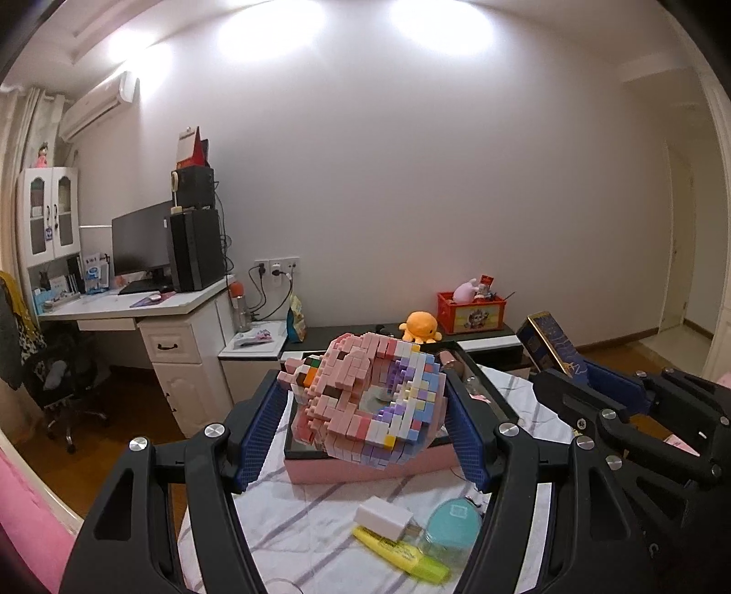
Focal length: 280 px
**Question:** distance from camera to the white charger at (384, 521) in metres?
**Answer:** 0.20

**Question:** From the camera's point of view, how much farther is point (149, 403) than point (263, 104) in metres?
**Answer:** 0.19

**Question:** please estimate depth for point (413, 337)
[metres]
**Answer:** 1.27

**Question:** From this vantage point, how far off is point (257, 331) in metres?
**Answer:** 1.38

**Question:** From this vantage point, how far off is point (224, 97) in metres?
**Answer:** 1.15

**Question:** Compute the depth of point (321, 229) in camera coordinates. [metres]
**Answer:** 1.39

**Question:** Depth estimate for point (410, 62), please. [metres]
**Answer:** 1.13

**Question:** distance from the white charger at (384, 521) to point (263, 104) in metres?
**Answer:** 1.69

